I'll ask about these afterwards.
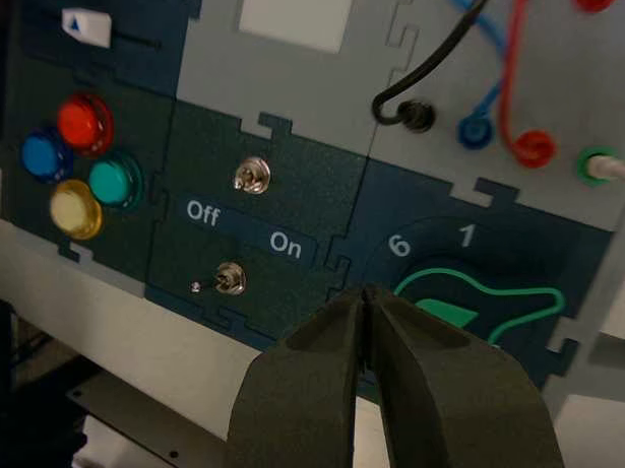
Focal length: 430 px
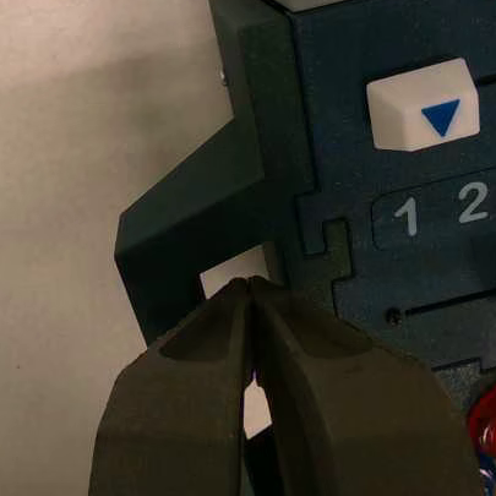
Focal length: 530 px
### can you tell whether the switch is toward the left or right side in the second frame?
Right.

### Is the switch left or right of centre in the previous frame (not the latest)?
Left.

